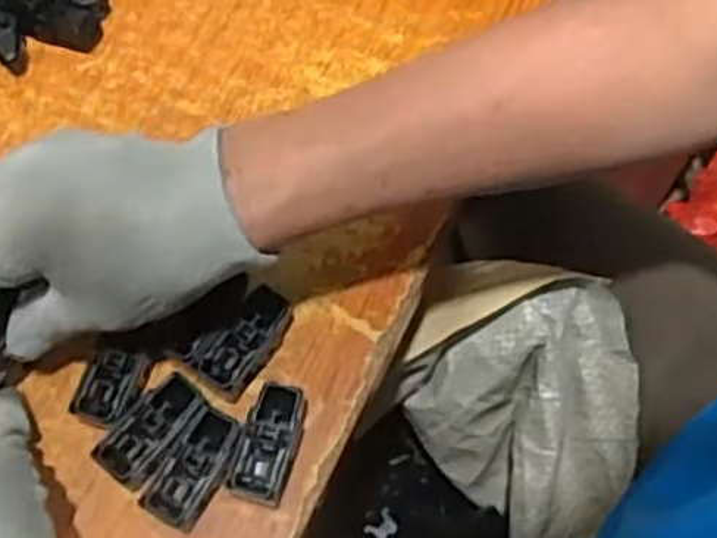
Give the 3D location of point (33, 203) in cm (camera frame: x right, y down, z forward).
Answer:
(-11.6, -2.3, 32.5)

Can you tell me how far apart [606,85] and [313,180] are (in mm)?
115

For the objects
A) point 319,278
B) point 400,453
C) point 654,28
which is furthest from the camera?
point 400,453

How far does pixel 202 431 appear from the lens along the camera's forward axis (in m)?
0.382

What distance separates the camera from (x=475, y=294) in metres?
0.505

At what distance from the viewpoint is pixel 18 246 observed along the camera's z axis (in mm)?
329

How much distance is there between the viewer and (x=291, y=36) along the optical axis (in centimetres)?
49.1

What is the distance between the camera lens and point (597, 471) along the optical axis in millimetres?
534

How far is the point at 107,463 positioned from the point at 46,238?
0.341ft

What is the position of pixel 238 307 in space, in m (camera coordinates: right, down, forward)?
(-0.053, 0.017, 0.404)

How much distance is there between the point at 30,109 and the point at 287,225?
0.201 metres

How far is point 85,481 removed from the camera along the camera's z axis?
391mm

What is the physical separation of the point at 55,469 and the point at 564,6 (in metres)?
0.286

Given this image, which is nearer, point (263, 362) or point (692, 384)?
point (263, 362)

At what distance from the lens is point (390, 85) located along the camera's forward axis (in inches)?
13.93

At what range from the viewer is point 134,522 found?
1.259 feet

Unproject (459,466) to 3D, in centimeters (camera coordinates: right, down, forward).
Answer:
(6.4, 12.6, 57.7)

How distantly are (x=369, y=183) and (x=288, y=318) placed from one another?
0.095 meters

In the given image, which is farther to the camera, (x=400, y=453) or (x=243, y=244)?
(x=400, y=453)

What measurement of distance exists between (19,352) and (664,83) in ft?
0.918

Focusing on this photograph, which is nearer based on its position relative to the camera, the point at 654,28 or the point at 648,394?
the point at 654,28

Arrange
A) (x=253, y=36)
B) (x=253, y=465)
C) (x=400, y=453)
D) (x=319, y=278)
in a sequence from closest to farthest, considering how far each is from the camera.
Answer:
(x=253, y=465)
(x=319, y=278)
(x=253, y=36)
(x=400, y=453)

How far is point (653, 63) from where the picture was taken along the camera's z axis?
33.5 centimetres
